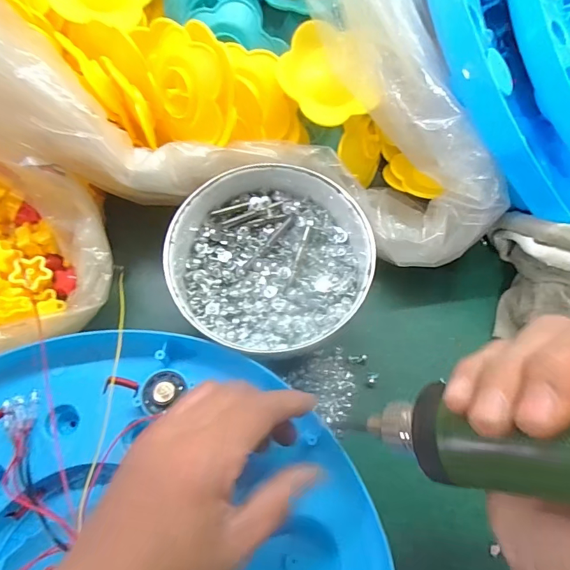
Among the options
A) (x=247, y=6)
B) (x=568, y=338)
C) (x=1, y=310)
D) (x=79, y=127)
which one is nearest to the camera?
(x=568, y=338)

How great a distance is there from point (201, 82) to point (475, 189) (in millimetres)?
198

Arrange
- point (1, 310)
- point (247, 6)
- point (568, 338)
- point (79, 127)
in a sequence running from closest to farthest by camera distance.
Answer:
point (568, 338) < point (79, 127) < point (1, 310) < point (247, 6)

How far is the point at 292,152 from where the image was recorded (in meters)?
0.318

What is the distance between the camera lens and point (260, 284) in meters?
0.325

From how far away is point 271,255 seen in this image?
13.10 inches

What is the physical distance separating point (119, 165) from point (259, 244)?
0.384 ft

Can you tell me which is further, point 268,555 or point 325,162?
point 325,162

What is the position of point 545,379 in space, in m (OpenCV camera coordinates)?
(0.082, 0.030, 0.133)

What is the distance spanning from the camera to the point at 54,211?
298mm

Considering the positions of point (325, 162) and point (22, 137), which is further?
point (325, 162)

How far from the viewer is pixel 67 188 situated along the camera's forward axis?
0.943 ft

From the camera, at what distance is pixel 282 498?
20.2 cm

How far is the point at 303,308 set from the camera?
1.037ft

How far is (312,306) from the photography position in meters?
0.317

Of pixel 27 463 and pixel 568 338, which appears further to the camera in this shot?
pixel 27 463

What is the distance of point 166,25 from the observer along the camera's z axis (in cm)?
29.5

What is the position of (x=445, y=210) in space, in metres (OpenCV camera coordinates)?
(0.116, -0.054, 0.302)

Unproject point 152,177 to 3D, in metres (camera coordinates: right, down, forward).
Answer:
(-0.089, -0.072, 0.282)

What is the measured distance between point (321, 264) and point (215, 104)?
13.9cm

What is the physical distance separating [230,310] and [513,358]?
209mm

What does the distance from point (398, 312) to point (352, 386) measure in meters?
0.074

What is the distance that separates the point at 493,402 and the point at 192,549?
0.420ft
